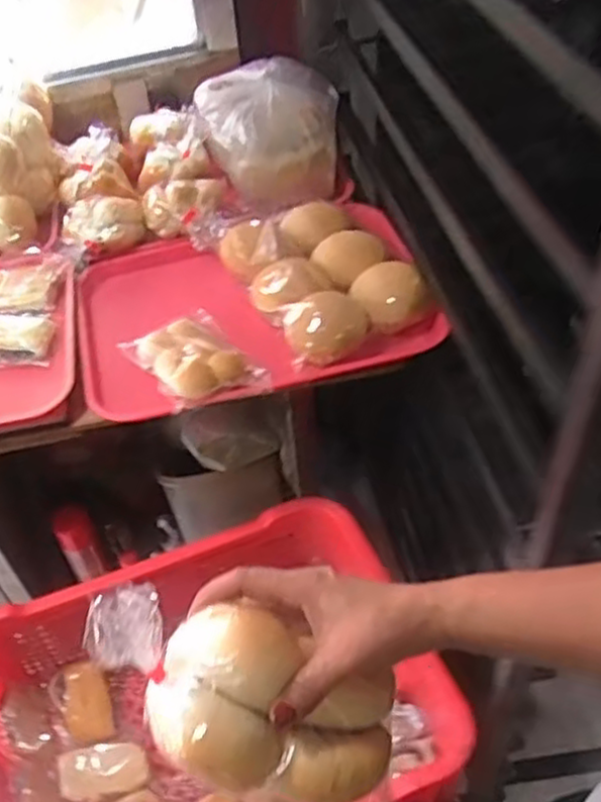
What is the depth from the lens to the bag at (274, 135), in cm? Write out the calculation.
Edges: (265, 58), (265, 214)
Real size across the view ≈ 21.4 cm
Apparent size = 214 - 58 = 156 px
Focal length ≈ 740 px
Distance from the camera = focal length · real size / apparent size = 740 · 21.4 / 156 = 101.5 cm
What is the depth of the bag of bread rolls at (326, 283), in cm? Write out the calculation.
Edges: (242, 217), (349, 358)
Real size across the view ≈ 21.5 cm
Apparent size = √((349 - 242)² + (358 - 217)²) = 177 px
Distance from the camera = focal length · real size / apparent size = 740 · 21.5 / 177 = 89.9 cm
